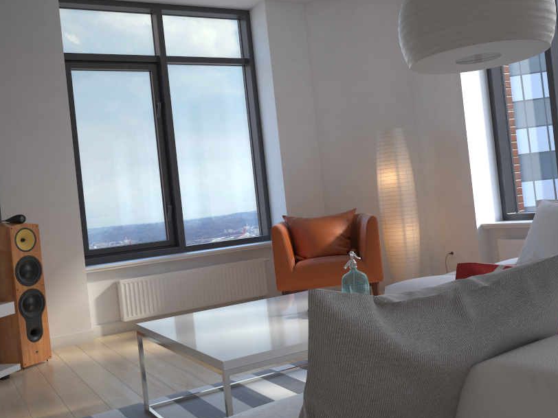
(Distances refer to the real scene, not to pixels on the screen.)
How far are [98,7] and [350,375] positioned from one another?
18.0 feet

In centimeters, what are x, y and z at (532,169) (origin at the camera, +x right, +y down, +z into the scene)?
(225, -35, 535)

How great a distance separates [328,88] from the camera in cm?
617

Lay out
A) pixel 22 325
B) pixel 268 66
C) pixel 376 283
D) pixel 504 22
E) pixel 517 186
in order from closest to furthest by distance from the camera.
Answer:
pixel 504 22 → pixel 22 325 → pixel 376 283 → pixel 517 186 → pixel 268 66

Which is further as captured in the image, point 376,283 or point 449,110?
point 449,110

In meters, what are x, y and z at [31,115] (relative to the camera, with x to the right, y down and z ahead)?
(-1.98, -0.75, 4.92)

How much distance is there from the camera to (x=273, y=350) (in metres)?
2.22

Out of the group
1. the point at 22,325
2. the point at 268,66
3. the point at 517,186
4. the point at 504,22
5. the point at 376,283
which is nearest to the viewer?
the point at 504,22

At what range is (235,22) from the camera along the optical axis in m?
6.34

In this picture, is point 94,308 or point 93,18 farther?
point 93,18

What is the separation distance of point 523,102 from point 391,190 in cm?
141

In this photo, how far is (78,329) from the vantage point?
503cm

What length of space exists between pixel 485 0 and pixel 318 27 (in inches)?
166

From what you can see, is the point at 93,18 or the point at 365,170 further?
the point at 365,170

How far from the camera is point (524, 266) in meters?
0.99

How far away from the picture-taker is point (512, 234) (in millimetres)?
5233

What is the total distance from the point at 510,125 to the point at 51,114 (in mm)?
4000

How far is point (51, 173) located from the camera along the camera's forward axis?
4970 mm

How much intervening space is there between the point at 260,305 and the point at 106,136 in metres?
3.10

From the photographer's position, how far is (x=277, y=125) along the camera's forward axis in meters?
6.01

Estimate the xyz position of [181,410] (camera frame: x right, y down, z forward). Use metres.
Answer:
(-0.48, 0.98, 3.01)

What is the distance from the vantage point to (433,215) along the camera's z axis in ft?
19.2

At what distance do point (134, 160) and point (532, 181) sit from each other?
3.65 metres
